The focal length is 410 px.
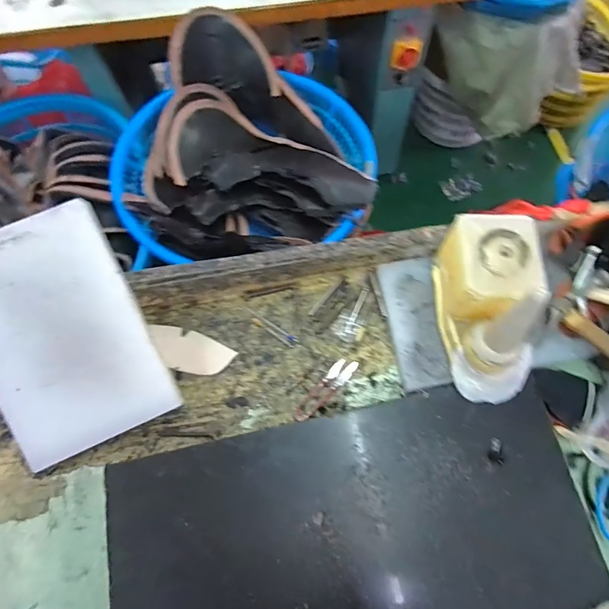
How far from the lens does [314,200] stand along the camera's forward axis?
850mm

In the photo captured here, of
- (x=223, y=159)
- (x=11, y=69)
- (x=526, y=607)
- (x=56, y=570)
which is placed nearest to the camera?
(x=526, y=607)

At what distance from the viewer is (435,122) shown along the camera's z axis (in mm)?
1518

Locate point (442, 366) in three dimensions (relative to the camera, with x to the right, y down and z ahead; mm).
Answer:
(197, 89, 559)

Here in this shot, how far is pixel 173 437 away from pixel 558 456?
0.53 meters

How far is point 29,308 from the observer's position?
546 millimetres

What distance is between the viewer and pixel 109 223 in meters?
0.91

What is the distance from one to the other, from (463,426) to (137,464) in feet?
1.43

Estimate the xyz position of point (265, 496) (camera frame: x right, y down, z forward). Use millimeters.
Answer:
(-48, 246, 512)

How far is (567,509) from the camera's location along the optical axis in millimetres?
484

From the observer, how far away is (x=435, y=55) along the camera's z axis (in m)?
1.37

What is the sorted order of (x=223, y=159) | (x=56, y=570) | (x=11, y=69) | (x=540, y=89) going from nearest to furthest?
(x=56, y=570) → (x=223, y=159) → (x=540, y=89) → (x=11, y=69)

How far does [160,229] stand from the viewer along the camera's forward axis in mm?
812

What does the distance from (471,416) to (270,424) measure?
0.923 ft

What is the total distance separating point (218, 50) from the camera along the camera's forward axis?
36.55 inches

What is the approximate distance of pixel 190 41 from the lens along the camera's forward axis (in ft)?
3.00

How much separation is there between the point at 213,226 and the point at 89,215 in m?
0.36

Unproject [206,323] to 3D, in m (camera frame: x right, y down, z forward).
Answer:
(-0.146, 0.031, 0.643)

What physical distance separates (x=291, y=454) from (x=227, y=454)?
0.278ft

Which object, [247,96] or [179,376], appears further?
[247,96]

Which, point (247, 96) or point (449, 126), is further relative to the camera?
point (449, 126)

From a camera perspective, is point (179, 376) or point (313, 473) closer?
point (313, 473)

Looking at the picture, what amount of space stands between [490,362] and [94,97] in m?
1.17
